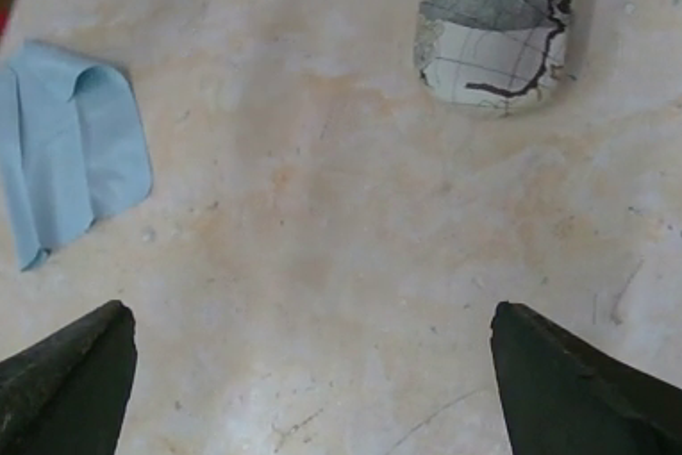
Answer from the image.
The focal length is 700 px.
The fingertips would draw even with the light blue cloth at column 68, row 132 after a forward move of 22 centimetres.
In the photo, the light blue cloth is found to the left of the gripper.
